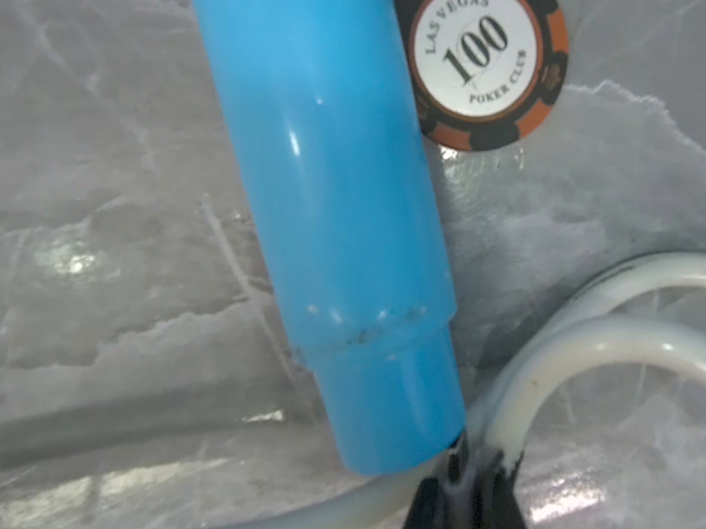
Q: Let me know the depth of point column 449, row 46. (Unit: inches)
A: 3.9 in
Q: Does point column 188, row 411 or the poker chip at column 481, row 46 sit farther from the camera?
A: Point column 188, row 411
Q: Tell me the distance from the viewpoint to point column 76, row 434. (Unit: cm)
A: 12.4 cm
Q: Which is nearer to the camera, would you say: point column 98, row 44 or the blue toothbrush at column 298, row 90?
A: The blue toothbrush at column 298, row 90
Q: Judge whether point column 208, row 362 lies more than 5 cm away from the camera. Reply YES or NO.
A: YES
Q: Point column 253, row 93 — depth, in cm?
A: 8.3 cm
